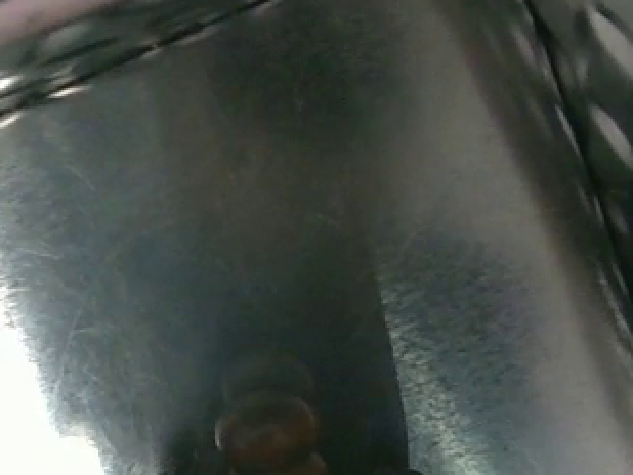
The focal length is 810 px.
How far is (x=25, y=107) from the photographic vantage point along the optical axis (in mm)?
88

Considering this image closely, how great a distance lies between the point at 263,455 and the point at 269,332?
0.014 m

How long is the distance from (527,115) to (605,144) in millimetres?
11

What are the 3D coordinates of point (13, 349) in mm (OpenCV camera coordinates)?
(-36, 13, 94)

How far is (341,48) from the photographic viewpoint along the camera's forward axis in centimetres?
9.0

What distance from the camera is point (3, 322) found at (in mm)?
93

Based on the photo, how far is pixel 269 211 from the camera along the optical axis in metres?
0.093

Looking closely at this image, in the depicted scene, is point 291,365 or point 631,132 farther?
point 291,365

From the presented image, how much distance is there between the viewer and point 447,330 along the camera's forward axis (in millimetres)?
96

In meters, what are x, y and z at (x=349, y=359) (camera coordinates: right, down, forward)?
(0.004, 0.015, 0.096)

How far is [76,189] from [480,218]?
1.83 inches

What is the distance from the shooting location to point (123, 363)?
0.095 metres

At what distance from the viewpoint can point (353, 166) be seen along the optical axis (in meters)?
0.092

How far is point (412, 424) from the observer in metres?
0.098

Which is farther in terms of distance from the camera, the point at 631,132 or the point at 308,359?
the point at 308,359

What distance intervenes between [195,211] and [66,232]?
15 millimetres

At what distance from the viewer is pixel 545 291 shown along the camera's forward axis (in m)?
0.095

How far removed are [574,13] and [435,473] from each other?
0.056 meters

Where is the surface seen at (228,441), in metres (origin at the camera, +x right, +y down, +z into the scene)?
(-0.010, 0.023, 0.090)
